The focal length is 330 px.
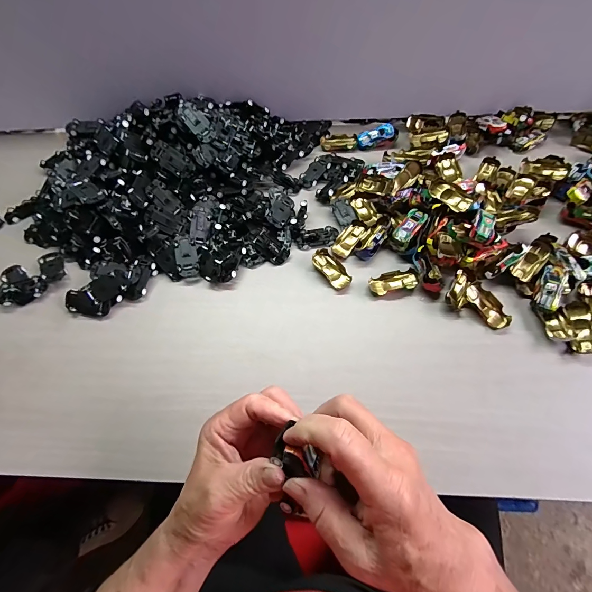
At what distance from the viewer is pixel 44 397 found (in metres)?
0.40

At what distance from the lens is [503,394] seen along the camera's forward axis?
0.38 m

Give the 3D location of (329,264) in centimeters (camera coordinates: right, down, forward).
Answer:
(4.8, -4.5, 46.4)

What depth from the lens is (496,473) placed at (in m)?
0.33

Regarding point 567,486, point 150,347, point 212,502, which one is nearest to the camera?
point 212,502

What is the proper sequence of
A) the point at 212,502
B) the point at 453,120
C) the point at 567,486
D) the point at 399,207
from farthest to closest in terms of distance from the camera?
the point at 453,120, the point at 399,207, the point at 567,486, the point at 212,502

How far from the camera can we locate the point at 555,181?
0.48 metres

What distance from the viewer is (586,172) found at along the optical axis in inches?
18.78

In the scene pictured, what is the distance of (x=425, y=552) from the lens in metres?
0.17

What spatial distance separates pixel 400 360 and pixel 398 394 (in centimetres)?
4.1

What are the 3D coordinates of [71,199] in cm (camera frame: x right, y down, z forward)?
(-31.7, -13.6, 46.4)

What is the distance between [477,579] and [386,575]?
5.8 centimetres

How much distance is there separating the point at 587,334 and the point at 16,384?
27.23 inches

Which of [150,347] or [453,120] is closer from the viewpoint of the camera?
[150,347]

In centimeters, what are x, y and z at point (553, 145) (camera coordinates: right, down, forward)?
(43.9, -25.7, 55.9)

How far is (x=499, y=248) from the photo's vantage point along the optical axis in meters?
0.43

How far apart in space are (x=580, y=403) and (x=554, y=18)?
63.2cm

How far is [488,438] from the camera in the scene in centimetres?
34.9

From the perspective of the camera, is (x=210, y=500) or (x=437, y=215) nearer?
(x=210, y=500)

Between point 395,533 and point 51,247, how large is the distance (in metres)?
0.58

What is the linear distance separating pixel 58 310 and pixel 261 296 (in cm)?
27.9

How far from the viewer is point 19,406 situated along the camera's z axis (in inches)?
15.59

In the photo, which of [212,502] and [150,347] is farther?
[150,347]
